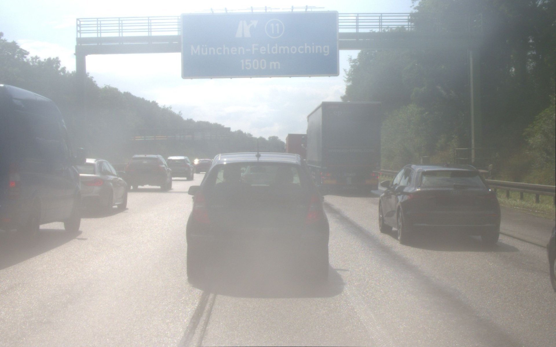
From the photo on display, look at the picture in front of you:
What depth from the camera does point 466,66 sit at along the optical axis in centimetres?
6059

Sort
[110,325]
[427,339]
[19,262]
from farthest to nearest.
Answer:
1. [19,262]
2. [110,325]
3. [427,339]

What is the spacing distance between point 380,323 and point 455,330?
2.54 feet

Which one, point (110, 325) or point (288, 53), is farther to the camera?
point (288, 53)

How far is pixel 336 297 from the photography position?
1083cm

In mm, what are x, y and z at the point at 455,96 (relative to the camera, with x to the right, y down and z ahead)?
(13700, -5631, 75943)

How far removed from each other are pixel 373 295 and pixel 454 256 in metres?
4.81

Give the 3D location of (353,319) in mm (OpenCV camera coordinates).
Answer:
(745, 1423, 9529)

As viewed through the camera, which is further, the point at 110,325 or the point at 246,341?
the point at 110,325

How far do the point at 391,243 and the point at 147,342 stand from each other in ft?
32.7

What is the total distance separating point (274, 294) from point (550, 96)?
44.5 m

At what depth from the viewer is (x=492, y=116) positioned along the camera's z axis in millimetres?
61035

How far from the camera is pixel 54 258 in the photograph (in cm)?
1472

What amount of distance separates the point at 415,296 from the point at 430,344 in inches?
112

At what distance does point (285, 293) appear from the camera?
11.3m

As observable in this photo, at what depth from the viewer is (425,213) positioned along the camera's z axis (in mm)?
16777

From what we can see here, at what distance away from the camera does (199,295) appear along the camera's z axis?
36.0 feet

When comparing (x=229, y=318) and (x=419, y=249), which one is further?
(x=419, y=249)

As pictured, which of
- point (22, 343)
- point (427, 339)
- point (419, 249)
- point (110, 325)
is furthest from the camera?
point (419, 249)

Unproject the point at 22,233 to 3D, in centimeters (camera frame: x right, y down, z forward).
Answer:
(-387, 97, 1515)

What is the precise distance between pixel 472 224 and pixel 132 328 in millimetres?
9260

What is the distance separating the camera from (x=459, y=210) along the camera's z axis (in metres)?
16.7

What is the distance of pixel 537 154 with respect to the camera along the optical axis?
159 feet
